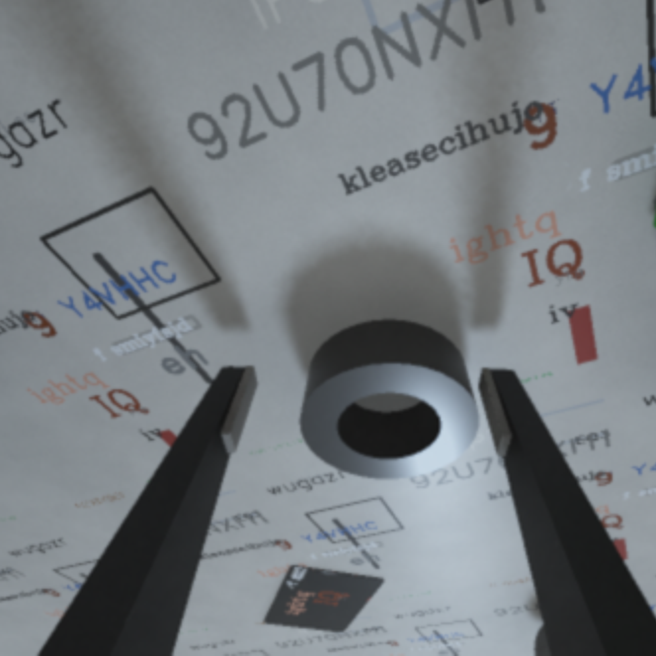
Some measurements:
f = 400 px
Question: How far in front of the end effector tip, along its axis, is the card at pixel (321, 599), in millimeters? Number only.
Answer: 8

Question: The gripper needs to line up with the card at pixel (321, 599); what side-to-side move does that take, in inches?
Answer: left 1.1

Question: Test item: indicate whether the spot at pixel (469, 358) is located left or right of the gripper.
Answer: right

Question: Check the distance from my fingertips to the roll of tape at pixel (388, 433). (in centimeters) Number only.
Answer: 2.9

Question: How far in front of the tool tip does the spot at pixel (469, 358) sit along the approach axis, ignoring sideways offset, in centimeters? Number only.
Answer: 1.0

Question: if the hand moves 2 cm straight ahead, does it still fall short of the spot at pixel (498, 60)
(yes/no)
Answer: No.

